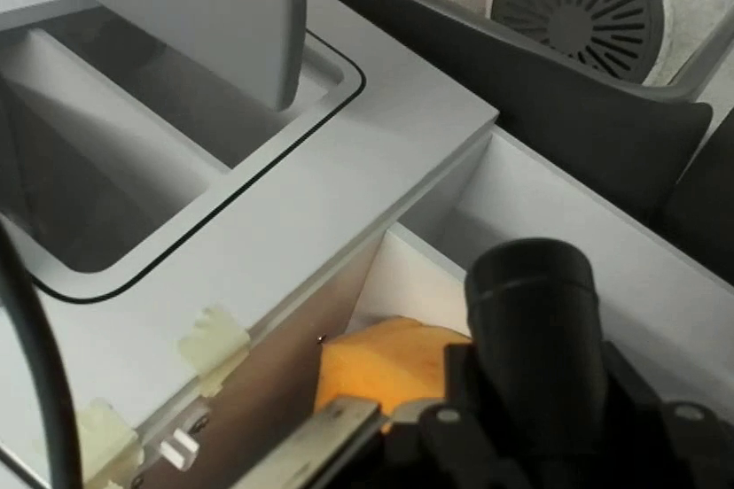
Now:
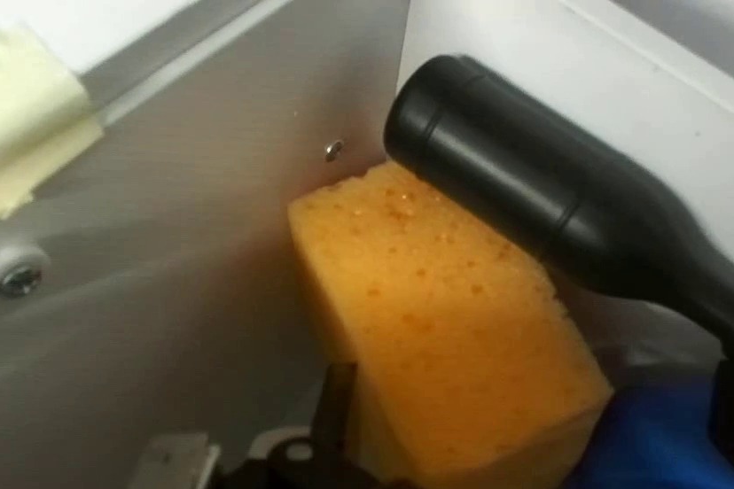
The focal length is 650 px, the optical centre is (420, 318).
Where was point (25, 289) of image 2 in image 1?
[201, 428]
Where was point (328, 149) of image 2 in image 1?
[319, 338]
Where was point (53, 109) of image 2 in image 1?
[236, 346]
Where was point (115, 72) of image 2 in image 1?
[258, 325]
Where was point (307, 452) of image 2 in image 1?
on the gripper
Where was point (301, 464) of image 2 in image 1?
on the gripper
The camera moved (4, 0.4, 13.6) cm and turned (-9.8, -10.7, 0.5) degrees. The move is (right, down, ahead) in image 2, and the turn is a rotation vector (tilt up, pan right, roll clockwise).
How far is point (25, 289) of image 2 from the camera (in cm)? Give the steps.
Same point in image 1: (201, 428)
Lens distortion: small
Corrected for the turn = (201, 428) rotated by (9.8, 10.7, -0.5) degrees = (332, 314)
Shift in x = 332 − 25 = 307 px
Pixels from centre = 332 − 420 = -88 px
Depth = (focal length × move right − pixels from centre × move ahead) ÷ shift = (650 × 4 − (-88) × 13.6) ÷ 307 = (2600 − (-1196.8)) ÷ 307 = 3796.8 ÷ 307 = 12.4 cm
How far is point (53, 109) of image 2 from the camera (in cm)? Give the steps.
Same point in image 1: (236, 346)
Lens distortion: small
Corrected for the turn = (236, 346) rotated by (9.8, 10.7, -0.5) degrees = (361, 236)
Shift in x = 361 − 53 = 308 px
Pixels from centre = 361 − 420 = -59 px
Depth = (focal length × move right − pixels from centre × move ahead) ÷ shift = (650 × 4 − (-59) × 13.6) ÷ 308 = (2600 − (-802.4)) ÷ 308 = 3402.4 ÷ 308 = 11.0 cm
